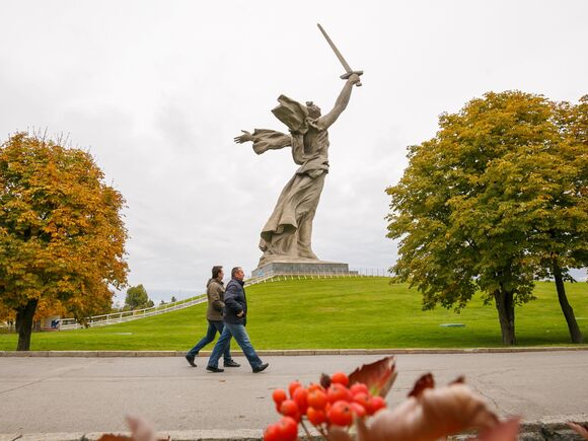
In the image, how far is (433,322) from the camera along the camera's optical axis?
25.1m

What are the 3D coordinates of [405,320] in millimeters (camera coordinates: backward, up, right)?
(-26343, -5437, 5983)

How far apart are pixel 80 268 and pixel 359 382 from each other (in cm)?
1573

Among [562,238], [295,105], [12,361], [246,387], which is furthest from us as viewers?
[295,105]

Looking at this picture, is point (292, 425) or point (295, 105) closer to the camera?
point (292, 425)

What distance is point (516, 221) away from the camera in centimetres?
1522

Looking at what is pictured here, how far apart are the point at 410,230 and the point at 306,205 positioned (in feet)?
113

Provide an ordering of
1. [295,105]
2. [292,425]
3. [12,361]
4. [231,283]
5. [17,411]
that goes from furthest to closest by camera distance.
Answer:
1. [295,105]
2. [12,361]
3. [231,283]
4. [17,411]
5. [292,425]

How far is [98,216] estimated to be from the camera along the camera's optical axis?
16962 mm

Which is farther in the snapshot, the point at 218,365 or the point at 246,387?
the point at 218,365

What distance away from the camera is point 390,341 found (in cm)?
1832

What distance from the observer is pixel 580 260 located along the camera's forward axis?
642 inches

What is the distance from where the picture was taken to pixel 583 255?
16149mm

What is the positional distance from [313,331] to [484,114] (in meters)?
11.5

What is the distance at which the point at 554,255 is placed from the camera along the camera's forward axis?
616 inches

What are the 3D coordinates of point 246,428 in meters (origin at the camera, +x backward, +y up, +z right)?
(-5.51, -2.40, -0.55)

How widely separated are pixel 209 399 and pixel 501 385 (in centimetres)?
494

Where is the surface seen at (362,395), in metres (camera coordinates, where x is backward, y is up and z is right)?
(-1.02, -0.37, 0.14)

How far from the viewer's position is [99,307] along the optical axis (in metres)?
20.0

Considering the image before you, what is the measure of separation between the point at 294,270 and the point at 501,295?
1338 inches

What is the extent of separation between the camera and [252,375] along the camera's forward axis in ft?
33.3

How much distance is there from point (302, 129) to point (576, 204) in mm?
33926
